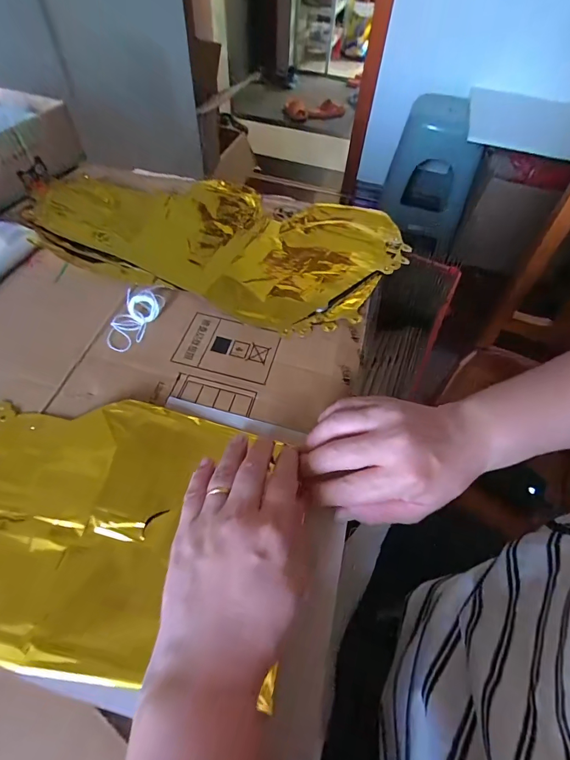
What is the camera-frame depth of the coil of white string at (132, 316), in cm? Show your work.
Opposite edges: (151, 288), (117, 352)
Real size across the view: about 6.9 cm
Size in pixels = sqrt((151 - 117)^2 + (352 - 288)^2) = 72 px
Focal length: about 370 px
Depth = focal length * real size / size in pixels = 370 * 6.9 / 72 = 35.5 cm
